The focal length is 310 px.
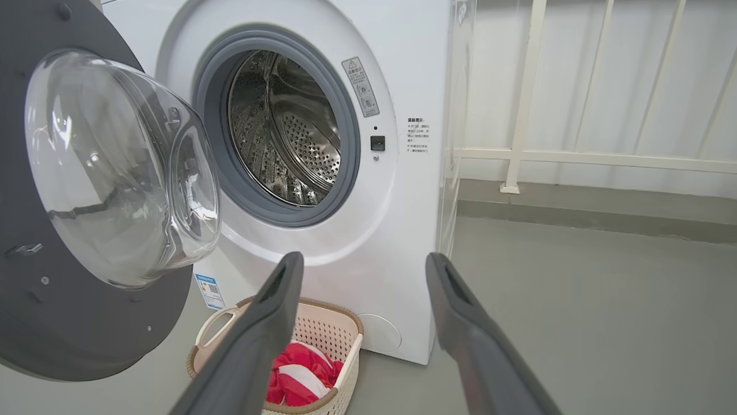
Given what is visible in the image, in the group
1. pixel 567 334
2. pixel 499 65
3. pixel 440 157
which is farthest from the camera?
pixel 499 65

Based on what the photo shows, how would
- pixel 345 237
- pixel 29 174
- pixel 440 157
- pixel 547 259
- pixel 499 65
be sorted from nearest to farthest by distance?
pixel 29 174 < pixel 440 157 < pixel 345 237 < pixel 547 259 < pixel 499 65

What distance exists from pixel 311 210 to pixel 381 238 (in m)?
0.135

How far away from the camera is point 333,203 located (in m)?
0.506

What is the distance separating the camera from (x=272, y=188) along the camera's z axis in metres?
0.637

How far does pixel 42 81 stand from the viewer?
24.4cm

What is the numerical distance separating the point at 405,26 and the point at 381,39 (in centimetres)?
3.2

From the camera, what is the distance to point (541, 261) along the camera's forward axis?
90.3cm

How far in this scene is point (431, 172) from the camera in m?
0.417

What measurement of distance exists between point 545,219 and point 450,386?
0.785m

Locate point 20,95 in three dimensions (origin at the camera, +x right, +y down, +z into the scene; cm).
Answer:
(-28.7, -9.3, 22.7)

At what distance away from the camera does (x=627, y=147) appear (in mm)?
1075

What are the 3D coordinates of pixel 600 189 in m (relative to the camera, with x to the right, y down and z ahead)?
(0.874, -0.068, 1.200)

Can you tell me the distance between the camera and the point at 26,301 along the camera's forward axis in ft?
0.702

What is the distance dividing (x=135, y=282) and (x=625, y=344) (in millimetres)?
847

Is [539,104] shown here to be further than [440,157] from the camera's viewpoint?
Yes

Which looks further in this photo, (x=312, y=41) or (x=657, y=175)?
(x=657, y=175)

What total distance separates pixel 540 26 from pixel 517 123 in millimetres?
293

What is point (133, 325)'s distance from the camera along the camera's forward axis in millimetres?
318

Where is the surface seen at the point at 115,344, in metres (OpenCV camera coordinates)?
(-0.256, 0.139, 0.291)

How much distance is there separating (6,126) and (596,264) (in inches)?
45.15

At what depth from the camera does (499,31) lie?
103.1cm
